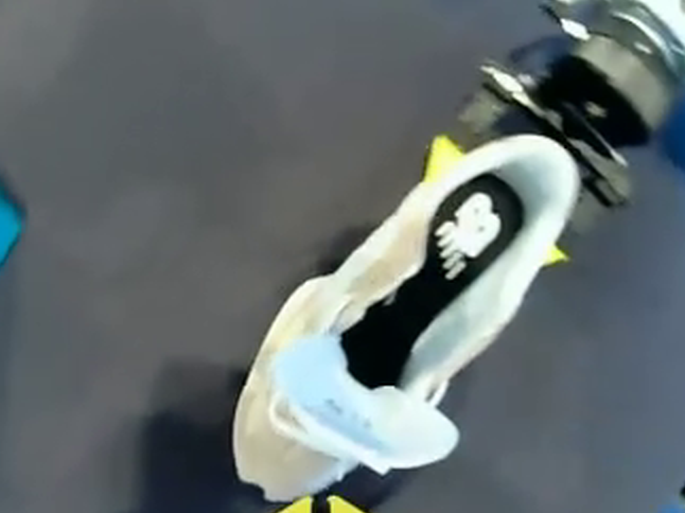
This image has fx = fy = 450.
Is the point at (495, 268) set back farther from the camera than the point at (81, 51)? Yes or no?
No
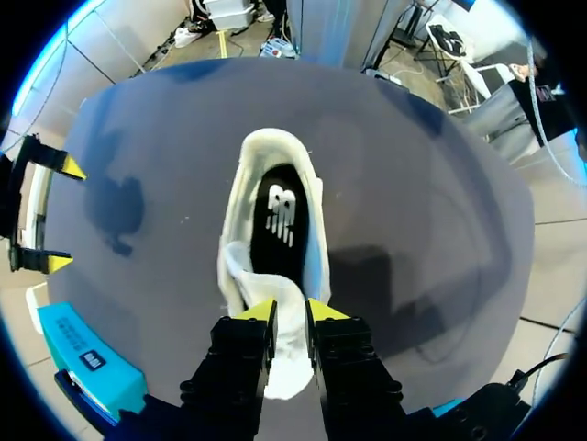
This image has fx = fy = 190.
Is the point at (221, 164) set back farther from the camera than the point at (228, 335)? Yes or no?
Yes
